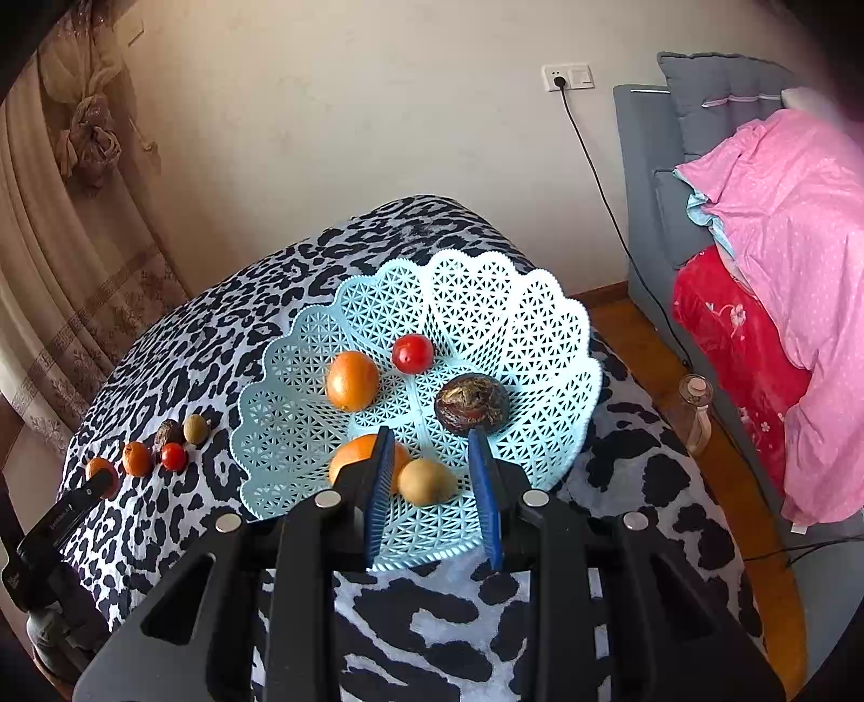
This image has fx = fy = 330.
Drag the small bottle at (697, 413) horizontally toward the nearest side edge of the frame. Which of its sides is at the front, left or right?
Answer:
right
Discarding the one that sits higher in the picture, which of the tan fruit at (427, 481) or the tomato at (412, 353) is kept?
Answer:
the tan fruit
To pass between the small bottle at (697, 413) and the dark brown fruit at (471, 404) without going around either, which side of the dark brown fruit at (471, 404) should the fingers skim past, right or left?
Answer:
right
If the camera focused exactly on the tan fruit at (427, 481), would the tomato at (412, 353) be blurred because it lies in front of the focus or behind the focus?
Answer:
behind the focus
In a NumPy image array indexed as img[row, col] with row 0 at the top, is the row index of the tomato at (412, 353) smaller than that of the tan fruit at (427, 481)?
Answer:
yes
